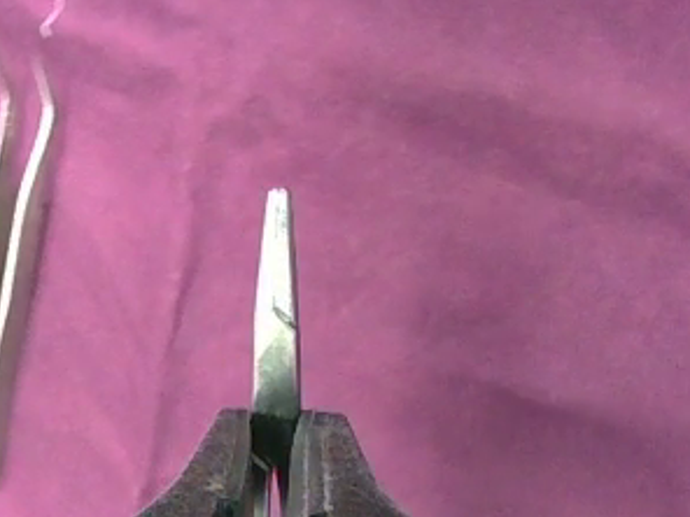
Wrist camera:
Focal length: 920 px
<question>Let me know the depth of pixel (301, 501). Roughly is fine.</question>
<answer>102 mm.</answer>
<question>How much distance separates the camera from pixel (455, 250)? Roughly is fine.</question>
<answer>173 mm.</answer>
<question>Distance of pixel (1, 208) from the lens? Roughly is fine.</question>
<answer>218 mm.</answer>
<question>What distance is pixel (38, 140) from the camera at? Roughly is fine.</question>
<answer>209 mm.</answer>
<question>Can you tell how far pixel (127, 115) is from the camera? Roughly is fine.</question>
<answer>197 mm.</answer>
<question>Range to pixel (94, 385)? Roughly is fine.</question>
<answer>218 mm.</answer>
